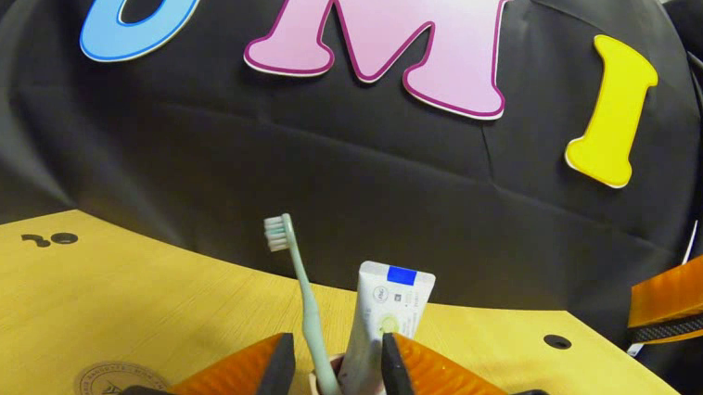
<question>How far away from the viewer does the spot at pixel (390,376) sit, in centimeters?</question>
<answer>Approximately 10 centimeters.</answer>
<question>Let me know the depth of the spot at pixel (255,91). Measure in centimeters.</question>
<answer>Approximately 37 centimeters.</answer>
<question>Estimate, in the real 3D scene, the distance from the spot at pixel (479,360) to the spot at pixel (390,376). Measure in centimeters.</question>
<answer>Approximately 32 centimeters.</answer>
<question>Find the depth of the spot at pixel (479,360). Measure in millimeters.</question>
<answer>Approximately 323 millimeters.</answer>
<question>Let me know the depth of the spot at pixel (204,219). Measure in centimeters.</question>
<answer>Approximately 43 centimeters.</answer>
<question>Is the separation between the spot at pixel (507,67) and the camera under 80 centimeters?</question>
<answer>Yes.</answer>
